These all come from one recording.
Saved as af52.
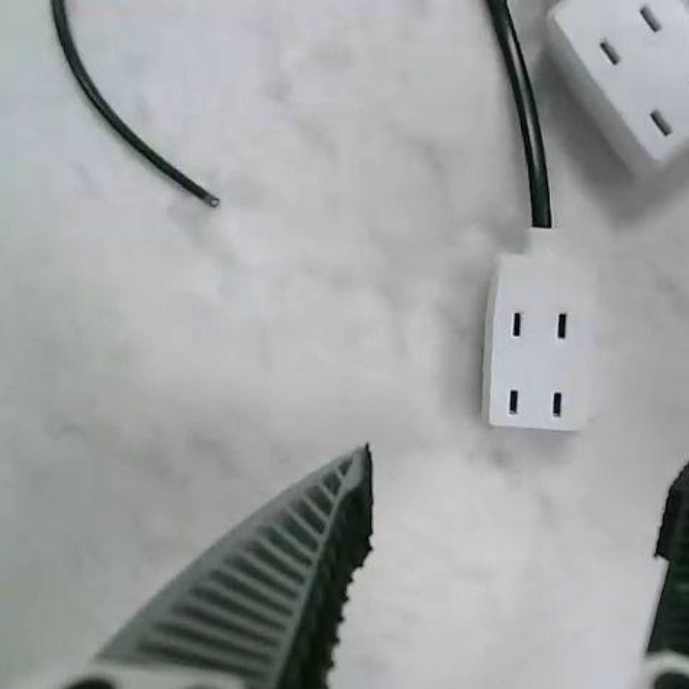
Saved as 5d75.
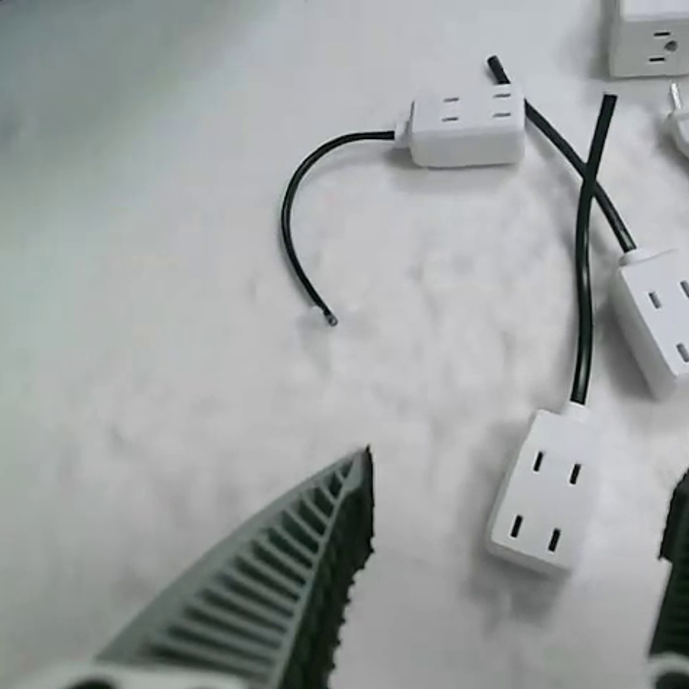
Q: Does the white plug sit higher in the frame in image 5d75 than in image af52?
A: No
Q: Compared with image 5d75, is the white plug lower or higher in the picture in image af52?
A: Higher
